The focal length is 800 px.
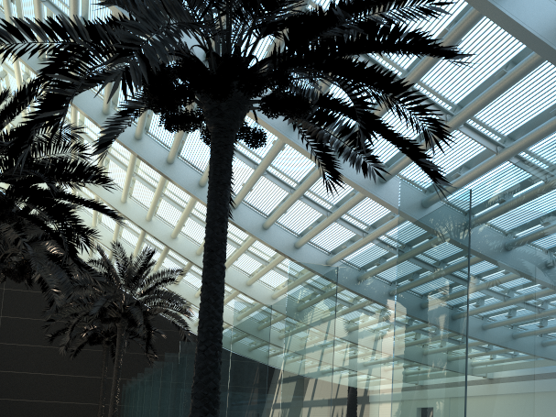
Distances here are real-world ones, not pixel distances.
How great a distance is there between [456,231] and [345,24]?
412 centimetres

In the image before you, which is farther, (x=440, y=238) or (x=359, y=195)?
(x=359, y=195)

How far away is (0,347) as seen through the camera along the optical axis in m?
36.1

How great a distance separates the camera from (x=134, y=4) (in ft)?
27.7

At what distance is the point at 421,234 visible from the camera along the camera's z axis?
16.9 ft

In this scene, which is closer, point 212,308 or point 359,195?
point 212,308

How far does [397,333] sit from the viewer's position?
4.93 m

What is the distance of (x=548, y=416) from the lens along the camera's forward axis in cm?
401

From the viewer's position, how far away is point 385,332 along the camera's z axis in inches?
255

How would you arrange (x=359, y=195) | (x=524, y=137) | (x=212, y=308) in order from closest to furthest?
1. (x=212, y=308)
2. (x=524, y=137)
3. (x=359, y=195)

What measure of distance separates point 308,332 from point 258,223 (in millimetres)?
13029

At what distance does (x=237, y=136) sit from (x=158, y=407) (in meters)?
13.3

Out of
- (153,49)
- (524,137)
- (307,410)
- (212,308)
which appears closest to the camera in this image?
(153,49)

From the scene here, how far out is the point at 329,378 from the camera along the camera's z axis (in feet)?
25.1

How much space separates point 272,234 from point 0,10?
844cm

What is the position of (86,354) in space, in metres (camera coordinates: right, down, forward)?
(-8.80, 6.73, 36.90)

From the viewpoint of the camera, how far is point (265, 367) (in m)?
10.4

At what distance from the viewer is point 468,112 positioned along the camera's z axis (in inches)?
462

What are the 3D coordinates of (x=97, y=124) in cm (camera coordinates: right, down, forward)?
(-439, -200, 2039)

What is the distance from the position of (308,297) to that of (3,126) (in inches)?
328

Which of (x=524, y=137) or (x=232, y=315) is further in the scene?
(x=232, y=315)

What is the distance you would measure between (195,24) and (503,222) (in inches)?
142

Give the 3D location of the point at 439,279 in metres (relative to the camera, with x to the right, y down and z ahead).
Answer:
(1.04, 0.46, 5.09)
